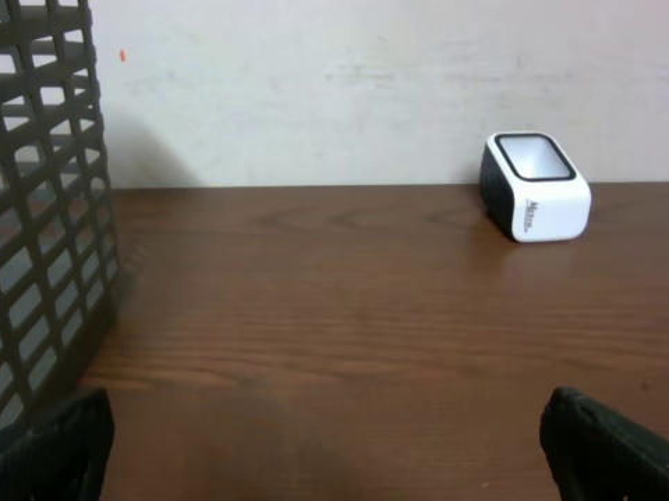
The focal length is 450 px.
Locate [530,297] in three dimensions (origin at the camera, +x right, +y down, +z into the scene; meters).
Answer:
(0.180, 0.043, 0.419)

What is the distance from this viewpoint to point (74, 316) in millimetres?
292

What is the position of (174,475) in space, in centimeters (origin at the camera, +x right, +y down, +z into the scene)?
(-9.4, 13.3, 26.4)

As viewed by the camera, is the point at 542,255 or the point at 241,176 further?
the point at 241,176

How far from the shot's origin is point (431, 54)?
55.6 cm

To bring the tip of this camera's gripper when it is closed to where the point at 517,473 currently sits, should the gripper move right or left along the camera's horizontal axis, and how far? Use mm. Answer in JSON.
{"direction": "right", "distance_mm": 112}

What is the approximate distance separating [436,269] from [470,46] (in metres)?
0.293

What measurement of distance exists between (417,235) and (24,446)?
469 mm

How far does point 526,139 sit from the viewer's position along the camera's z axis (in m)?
0.537

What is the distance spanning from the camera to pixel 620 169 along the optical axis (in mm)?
650

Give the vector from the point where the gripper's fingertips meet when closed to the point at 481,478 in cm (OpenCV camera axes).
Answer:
(9.0, 10.1, 17.2)

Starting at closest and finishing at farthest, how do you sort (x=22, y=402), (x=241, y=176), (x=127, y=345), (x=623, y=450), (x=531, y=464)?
(x=623, y=450)
(x=22, y=402)
(x=531, y=464)
(x=127, y=345)
(x=241, y=176)

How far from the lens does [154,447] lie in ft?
0.914

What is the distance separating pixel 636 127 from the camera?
2.036 ft

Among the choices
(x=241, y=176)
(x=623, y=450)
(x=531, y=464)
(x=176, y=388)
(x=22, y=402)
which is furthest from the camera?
(x=241, y=176)

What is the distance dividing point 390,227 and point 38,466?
47.4 centimetres

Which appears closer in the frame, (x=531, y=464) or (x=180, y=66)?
(x=531, y=464)

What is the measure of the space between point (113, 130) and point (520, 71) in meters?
0.524

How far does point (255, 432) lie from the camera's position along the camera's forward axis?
0.951 feet

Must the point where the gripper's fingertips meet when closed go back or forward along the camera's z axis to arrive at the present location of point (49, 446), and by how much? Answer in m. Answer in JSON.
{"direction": "back", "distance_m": 0.020}

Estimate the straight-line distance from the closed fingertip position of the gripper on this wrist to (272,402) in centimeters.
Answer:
23.0

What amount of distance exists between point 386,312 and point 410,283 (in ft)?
0.170

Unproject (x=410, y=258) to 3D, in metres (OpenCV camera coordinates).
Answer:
(0.078, 0.008, 0.472)

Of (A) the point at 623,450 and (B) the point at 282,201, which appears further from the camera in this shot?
(B) the point at 282,201

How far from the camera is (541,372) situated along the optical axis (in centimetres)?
33.9

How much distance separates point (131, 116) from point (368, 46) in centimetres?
30.9

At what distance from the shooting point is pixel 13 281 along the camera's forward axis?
222 mm
